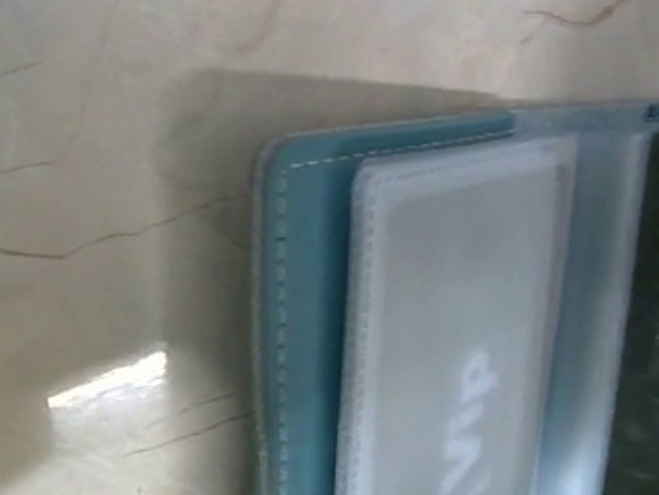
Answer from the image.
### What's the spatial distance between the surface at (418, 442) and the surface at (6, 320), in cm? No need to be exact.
7 cm

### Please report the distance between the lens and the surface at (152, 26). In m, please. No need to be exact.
0.10 m

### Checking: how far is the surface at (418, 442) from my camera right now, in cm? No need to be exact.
13 cm

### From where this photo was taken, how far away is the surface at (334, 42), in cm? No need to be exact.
11 cm

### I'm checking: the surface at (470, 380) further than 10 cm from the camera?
yes

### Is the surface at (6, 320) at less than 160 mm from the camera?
yes

